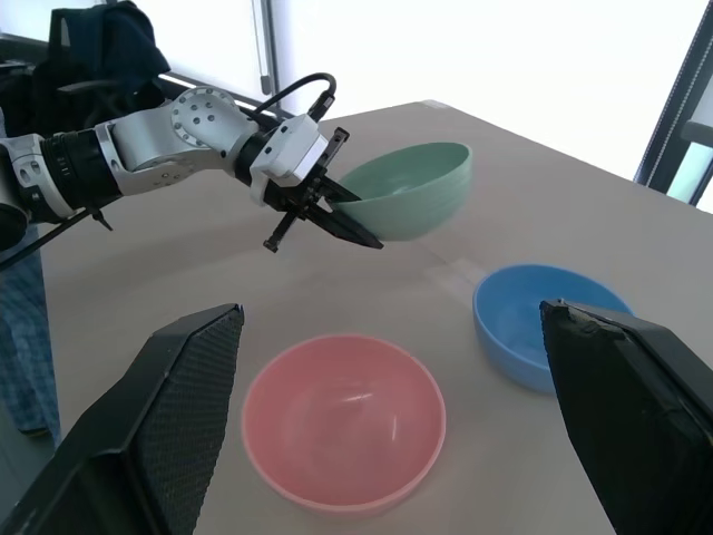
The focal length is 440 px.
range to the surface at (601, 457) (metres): 0.075
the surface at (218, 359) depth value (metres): 0.086
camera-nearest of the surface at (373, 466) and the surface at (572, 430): surface at (572, 430)
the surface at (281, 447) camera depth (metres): 0.293
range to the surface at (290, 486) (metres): 0.268
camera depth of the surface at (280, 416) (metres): 0.305
